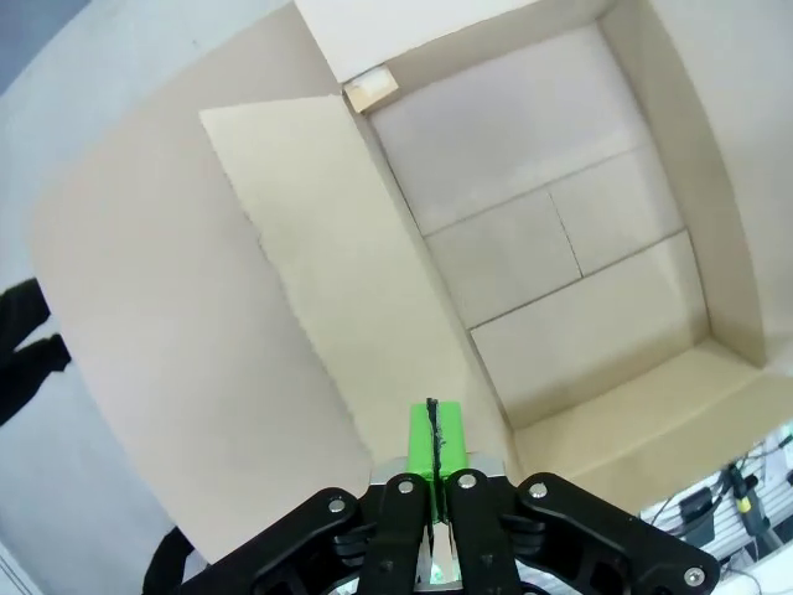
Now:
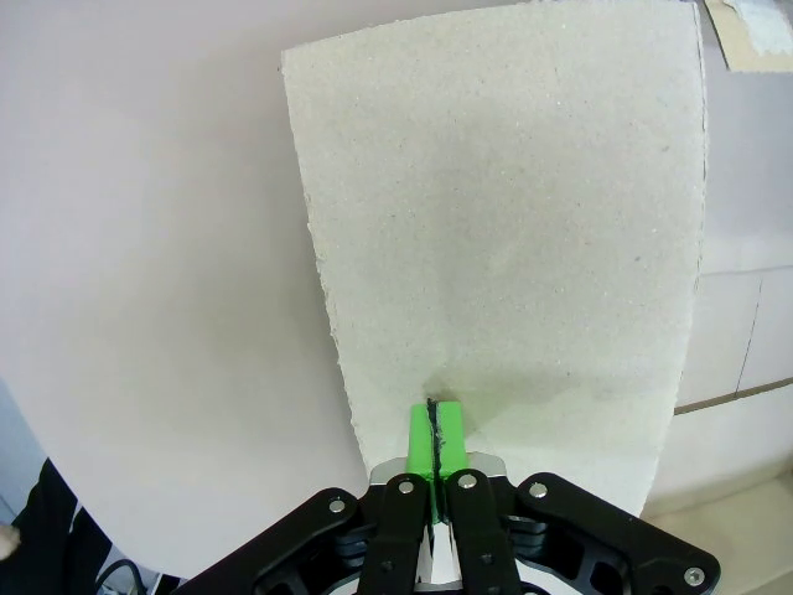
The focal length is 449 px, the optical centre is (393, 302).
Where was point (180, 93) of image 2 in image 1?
[194, 211]
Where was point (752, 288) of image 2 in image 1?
[541, 201]
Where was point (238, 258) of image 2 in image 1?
[243, 287]
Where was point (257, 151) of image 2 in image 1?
[238, 229]
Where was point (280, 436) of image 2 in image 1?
[292, 395]
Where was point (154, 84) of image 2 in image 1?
[180, 210]
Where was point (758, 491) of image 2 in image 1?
[676, 356]
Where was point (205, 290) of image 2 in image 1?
[230, 311]
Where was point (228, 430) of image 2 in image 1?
[262, 402]
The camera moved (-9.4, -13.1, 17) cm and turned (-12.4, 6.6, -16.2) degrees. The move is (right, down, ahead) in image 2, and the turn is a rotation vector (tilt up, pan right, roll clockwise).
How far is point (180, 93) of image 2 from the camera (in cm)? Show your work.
In image 1: (194, 211)
Lens distortion: too large to triangulate
Estimated depth ≈ 19.6 cm
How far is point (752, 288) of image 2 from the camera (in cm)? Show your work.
In image 1: (541, 201)
Lens distortion: too large to triangulate
Estimated depth ≈ 21.1 cm
